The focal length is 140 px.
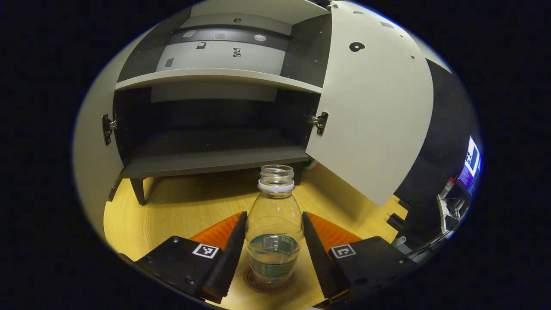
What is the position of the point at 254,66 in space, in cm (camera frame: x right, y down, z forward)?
(-7.4, -36.3, 38.4)

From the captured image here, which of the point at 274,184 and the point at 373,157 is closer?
the point at 274,184

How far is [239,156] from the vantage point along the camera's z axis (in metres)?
0.270

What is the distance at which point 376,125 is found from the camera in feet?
0.585

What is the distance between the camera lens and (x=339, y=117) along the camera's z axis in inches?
9.48

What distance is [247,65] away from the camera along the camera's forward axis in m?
0.373

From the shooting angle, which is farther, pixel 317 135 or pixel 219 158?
pixel 317 135

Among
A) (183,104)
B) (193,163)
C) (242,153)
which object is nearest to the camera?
(193,163)

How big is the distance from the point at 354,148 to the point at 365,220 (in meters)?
0.246

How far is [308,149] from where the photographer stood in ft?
1.054

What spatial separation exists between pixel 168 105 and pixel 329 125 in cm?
47.3

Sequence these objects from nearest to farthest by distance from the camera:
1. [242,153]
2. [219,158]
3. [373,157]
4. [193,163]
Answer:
[373,157]
[193,163]
[219,158]
[242,153]

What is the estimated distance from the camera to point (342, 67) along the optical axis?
208 mm

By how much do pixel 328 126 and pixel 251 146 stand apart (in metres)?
0.181

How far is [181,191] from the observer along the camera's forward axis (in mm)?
280

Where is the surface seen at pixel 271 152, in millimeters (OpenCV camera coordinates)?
(-8, -12, 304)

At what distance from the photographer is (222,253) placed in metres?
0.066

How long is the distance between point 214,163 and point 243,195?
13.3 cm

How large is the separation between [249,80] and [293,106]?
179 mm

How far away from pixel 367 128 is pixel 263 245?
24.3 cm

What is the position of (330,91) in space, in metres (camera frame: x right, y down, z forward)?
(0.120, -0.162, 0.249)

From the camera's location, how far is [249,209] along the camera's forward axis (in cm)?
28.6

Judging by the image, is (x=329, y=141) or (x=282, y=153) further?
(x=282, y=153)
